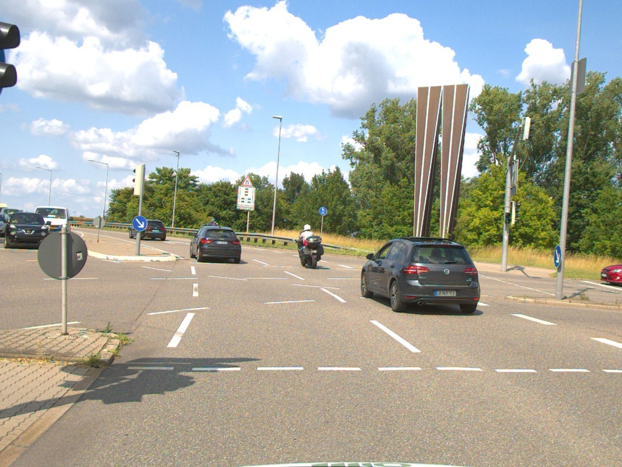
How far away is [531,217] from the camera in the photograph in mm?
72179

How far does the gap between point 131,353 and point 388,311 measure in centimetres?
632

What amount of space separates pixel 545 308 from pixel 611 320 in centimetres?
185

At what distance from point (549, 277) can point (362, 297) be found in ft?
55.8

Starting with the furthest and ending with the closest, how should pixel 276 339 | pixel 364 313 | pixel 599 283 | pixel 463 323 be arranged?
1. pixel 599 283
2. pixel 364 313
3. pixel 463 323
4. pixel 276 339

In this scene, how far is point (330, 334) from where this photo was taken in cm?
971

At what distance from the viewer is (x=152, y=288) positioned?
15.3m

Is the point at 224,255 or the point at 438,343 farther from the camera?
the point at 224,255

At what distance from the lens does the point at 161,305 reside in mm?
12229

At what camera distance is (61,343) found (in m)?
7.55

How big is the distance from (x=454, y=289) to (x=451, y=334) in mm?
1915

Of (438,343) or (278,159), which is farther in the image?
(278,159)

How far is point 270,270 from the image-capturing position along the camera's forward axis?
23.2 m

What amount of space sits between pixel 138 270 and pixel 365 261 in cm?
1359

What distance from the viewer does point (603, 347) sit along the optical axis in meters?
9.13

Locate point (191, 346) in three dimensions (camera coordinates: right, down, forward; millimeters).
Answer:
(-1556, 1410, 8257)

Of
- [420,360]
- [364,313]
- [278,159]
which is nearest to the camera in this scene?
[420,360]

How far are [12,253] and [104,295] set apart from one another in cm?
1346

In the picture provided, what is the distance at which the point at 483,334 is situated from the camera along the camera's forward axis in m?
9.99

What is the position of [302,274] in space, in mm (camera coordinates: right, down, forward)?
(-292, 1361, 21868)

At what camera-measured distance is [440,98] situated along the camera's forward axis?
4622 cm

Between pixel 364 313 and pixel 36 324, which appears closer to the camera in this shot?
pixel 36 324

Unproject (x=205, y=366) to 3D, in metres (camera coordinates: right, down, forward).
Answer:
(-1.20, 1.43, 7.18)
